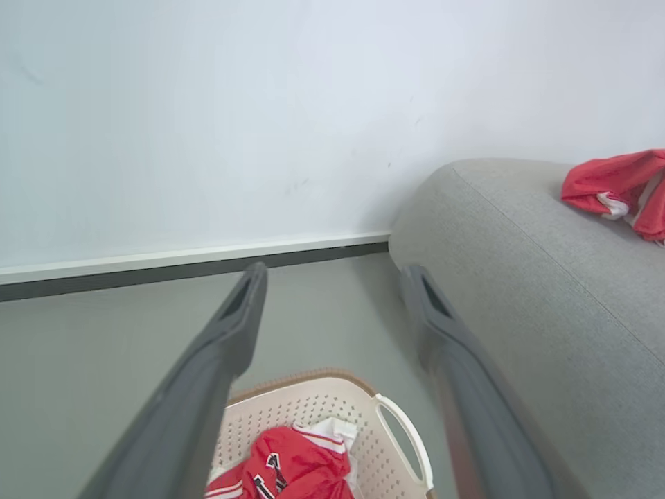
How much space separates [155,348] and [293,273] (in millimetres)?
293

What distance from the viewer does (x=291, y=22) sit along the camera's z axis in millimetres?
430

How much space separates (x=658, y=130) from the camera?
1072mm

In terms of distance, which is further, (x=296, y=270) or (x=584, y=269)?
(x=296, y=270)

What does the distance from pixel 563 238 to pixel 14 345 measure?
790 mm

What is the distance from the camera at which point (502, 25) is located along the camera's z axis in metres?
0.57

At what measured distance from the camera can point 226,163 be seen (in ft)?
1.74

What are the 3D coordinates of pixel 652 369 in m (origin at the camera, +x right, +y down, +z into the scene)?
(0.342, 0.128, 0.354)

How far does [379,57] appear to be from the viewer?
514 mm

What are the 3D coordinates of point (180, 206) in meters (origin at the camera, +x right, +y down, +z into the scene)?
(-0.247, -0.069, 0.548)

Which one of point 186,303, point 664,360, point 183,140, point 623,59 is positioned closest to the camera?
point 664,360

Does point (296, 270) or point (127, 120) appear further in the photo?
point (296, 270)

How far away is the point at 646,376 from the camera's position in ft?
1.16

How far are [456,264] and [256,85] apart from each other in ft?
1.31

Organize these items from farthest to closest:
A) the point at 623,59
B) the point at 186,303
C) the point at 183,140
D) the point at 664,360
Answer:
the point at 623,59, the point at 186,303, the point at 183,140, the point at 664,360

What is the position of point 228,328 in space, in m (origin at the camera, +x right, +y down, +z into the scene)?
(-0.026, 0.020, 0.087)

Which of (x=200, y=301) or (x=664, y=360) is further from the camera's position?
(x=200, y=301)

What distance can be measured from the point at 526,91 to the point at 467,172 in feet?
0.98

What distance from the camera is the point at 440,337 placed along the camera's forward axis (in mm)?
85

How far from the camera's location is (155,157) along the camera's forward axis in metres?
0.48

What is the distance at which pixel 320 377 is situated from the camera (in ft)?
1.38

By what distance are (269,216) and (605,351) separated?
0.53 m

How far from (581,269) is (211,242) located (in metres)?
0.58
